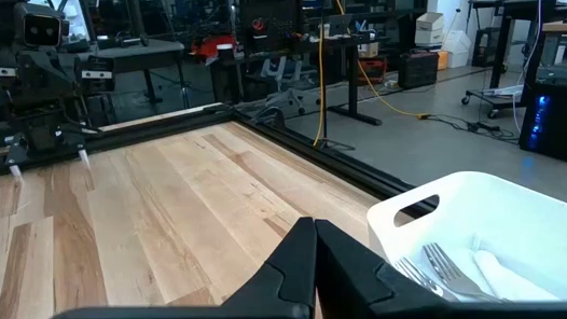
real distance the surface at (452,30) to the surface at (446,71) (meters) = 0.65
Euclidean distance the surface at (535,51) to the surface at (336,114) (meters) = 1.79
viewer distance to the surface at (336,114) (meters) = 3.75
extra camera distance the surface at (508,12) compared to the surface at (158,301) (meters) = 2.84
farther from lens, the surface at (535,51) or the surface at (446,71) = surface at (446,71)
